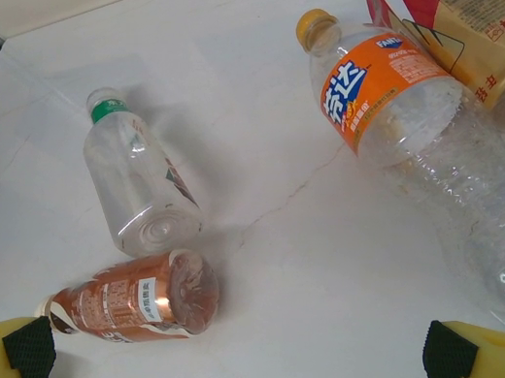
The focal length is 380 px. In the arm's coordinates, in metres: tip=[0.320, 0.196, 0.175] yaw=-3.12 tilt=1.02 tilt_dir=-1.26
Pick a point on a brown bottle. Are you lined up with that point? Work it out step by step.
Brown bottle: pixel (162, 296)
Going straight down, the gripper lands at: (353, 375)
Error right in the image ≈ -0.095 m
Error up in the image ≈ 0.042 m
Image right, in the arm's axes = (cos(yaw), sin(yaw)) = (cos(-3.12), sin(-3.12)) = (-1.000, -0.022)
Image up, in the arm's axes = (-sin(yaw), cos(yaw)) = (0.022, -1.000)
Move = error right × image right + error up × image up = -0.095 × (-1.000, -0.022) + 0.042 × (0.022, -1.000) = (0.096, -0.040) m
Target = tip + move = (0.320, 0.196) + (0.096, -0.040) = (0.416, 0.156) m
Distance to move = √(0.096² + (-0.040)²) = 0.104 m
Lined up (within 0.02 m)? 0.104 ≥ 0.02, so no
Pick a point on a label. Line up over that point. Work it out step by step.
Label: pixel (387, 63)
Going straight down, the gripper lands at: (353, 375)
Error right in the image ≈ 0.053 m
Error up in the image ≈ 0.160 m
Image right, in the arm's axes = (cos(yaw), sin(yaw)) = (cos(-3.12), sin(-3.12)) = (-1.000, -0.022)
Image up, in the arm's axes = (-sin(yaw), cos(yaw)) = (0.022, -1.000)
Move = error right × image right + error up × image up = 0.053 × (-1.000, -0.022) + 0.160 × (0.022, -1.000) = (-0.049, -0.161) m
Target = tip + move = (0.320, 0.196) + (-0.049, -0.161) = (0.271, 0.035) m
Distance to move = √((-0.049)² + (-0.161)²) = 0.168 m
Lined up before moving (within 0.02 m)? 0.168 ≥ 0.02, so no
